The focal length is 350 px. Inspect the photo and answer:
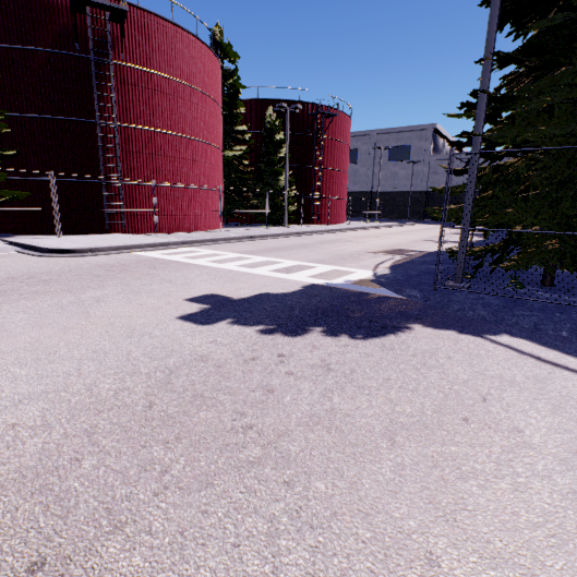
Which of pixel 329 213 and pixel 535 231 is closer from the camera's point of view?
pixel 535 231

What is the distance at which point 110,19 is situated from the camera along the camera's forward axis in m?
18.0

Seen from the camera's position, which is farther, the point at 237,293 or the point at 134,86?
the point at 134,86

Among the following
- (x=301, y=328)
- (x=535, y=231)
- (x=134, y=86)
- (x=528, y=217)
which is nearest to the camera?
(x=301, y=328)

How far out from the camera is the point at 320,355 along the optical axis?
15.7ft

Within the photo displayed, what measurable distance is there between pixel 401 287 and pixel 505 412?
5.32m

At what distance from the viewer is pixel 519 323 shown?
6.21 meters

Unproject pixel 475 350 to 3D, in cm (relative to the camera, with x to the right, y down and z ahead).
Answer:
(272, 90, 506)

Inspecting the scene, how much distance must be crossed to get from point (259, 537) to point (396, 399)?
2.08 metres

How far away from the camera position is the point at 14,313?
6.22 m

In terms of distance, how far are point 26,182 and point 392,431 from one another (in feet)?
74.0

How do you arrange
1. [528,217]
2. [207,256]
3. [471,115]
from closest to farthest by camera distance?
1. [528,217]
2. [471,115]
3. [207,256]

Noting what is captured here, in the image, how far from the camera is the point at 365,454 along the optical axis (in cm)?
287

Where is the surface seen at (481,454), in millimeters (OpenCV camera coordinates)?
(1611, 1381, 2904)

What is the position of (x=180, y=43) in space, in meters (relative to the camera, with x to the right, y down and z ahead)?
(-6.52, -14.84, 21.07)

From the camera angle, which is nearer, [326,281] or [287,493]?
[287,493]

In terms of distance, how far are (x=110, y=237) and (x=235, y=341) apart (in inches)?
591

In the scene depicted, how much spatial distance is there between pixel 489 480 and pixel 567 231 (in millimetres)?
6923

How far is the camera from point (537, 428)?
3.27m

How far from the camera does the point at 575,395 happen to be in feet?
12.7

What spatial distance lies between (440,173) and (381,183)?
10304 millimetres

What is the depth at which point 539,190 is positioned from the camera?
8020 millimetres

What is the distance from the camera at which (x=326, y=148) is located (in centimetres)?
3749
